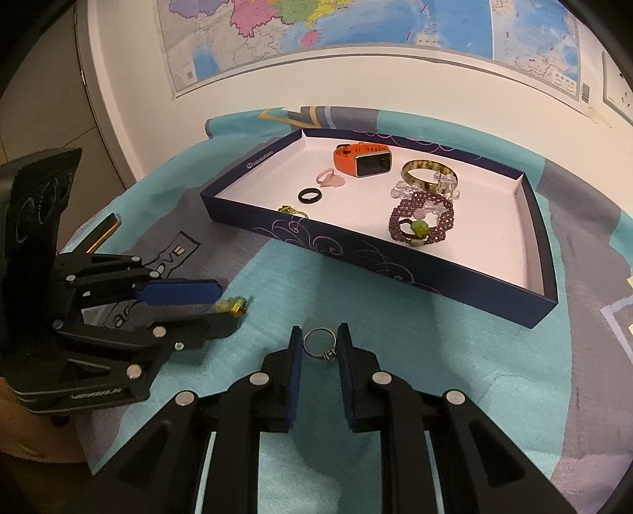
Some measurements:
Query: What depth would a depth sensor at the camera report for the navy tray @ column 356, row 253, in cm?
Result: about 15.4 cm
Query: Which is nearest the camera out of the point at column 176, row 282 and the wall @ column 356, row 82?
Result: the point at column 176, row 282
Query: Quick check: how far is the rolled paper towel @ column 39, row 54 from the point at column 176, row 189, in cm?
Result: not found
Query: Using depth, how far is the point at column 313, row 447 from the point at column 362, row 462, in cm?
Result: about 2.5 cm
